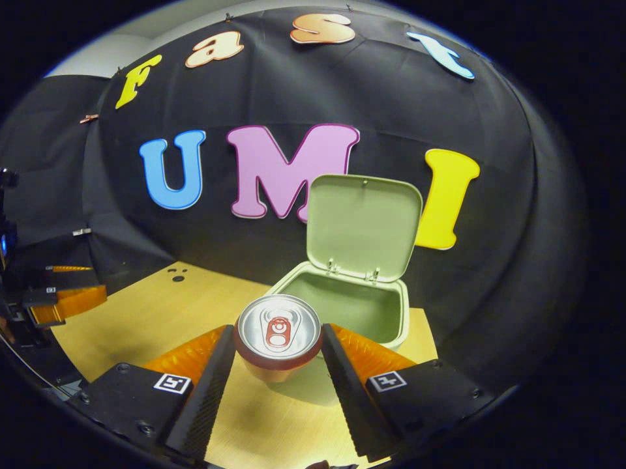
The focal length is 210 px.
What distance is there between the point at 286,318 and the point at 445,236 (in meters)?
0.527

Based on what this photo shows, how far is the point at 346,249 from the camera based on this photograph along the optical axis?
1.241 feet

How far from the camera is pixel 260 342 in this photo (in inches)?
4.24

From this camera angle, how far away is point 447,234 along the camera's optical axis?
18.96 inches

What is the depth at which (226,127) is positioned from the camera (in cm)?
47.7

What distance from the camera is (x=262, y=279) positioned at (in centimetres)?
71.9

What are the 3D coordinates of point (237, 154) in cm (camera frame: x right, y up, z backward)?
(-19.9, 25.5, -50.8)

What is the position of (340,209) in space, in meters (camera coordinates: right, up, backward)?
(0.047, 0.049, -0.355)

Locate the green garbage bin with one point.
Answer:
(344, 310)

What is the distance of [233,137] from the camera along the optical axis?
48.6cm

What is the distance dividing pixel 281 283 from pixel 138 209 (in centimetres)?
71.9

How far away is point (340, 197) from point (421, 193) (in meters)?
0.254

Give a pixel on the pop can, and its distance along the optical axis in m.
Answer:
[279, 331], 0.116 m

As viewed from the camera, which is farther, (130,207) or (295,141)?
(130,207)

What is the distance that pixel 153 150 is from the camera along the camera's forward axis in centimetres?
49.5

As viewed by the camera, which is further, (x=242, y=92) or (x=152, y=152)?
(x=152, y=152)

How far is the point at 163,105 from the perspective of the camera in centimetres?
42.6

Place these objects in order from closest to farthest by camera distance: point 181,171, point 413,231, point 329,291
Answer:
point 413,231, point 329,291, point 181,171

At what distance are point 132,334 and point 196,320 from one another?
0.221 metres
